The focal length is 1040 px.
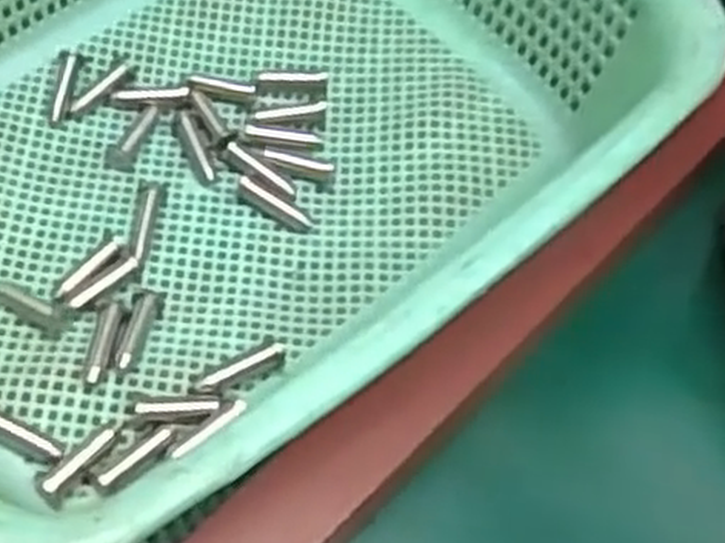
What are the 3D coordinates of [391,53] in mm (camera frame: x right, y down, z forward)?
(11, -88, 421)

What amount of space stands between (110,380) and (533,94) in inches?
7.61

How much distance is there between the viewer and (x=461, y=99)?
412 millimetres

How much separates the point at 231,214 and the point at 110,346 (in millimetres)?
74

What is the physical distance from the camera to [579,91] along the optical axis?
39.6 cm

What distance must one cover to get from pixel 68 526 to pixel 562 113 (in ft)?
0.80

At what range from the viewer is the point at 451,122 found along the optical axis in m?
0.41

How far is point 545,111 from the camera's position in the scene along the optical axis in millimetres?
404

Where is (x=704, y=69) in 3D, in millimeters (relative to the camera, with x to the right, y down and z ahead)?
(102, -63, 338)

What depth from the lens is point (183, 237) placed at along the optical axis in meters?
0.37

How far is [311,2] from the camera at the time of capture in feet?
1.40

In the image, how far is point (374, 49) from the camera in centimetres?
42.1

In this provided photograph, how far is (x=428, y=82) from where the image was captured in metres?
0.41

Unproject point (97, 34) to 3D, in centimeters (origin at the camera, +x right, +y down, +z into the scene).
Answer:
(-10.6, -9.5, 39.9)

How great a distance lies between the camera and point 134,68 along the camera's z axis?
39.6 cm

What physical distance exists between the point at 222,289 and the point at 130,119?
0.08 metres
